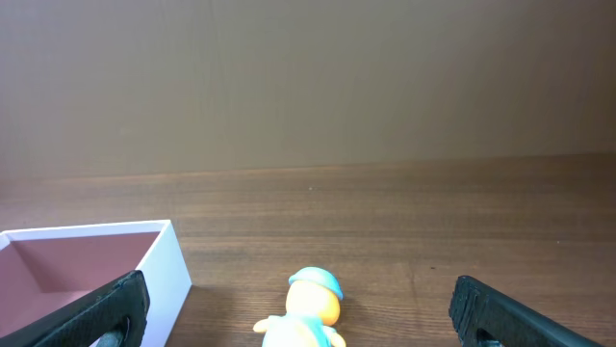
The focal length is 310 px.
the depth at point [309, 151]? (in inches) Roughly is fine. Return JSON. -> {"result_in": 25}
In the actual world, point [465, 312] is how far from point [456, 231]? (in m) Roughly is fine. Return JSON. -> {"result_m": 0.36}
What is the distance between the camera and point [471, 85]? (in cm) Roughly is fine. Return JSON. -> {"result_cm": 54}
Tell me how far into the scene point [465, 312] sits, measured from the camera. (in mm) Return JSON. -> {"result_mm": 88}
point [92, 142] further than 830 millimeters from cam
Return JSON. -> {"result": false}
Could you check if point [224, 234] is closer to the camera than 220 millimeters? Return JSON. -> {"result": false}
